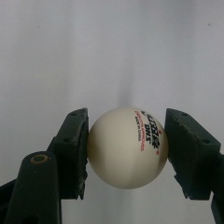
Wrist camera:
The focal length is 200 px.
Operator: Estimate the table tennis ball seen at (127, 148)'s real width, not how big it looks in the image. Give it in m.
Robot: 0.033 m
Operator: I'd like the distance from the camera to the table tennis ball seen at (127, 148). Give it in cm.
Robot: 7.3 cm from the camera.
